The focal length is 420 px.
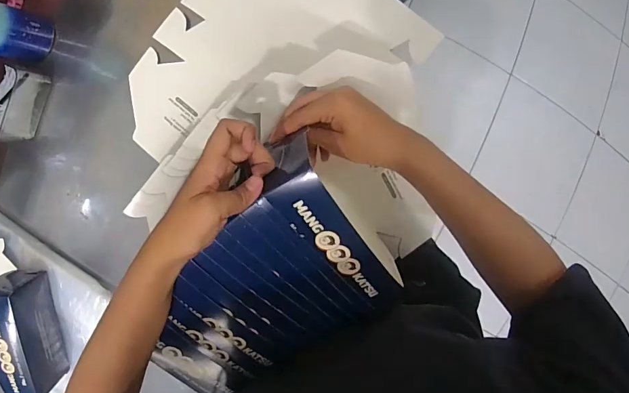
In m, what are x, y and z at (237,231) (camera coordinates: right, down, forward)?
(-0.064, 0.029, 0.342)

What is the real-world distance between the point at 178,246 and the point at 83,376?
0.497ft

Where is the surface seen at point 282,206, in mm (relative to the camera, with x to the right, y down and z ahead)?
(-26, 8, 338)

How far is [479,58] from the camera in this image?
4.234ft

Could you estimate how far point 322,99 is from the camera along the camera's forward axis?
380 mm

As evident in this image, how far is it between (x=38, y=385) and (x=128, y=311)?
313 millimetres

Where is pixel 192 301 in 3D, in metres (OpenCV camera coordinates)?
(-0.110, 0.098, 0.364)

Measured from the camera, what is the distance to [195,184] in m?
0.32

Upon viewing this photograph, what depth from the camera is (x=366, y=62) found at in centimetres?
40.5

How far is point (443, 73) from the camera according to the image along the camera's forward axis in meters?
1.31

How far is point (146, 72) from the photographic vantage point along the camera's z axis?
490 millimetres

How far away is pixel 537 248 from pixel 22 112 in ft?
2.15

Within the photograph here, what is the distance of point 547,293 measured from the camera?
1.105 feet

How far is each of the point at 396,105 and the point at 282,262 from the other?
3.511 feet

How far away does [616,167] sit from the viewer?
1.27m

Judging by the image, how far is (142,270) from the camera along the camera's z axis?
0.31 meters
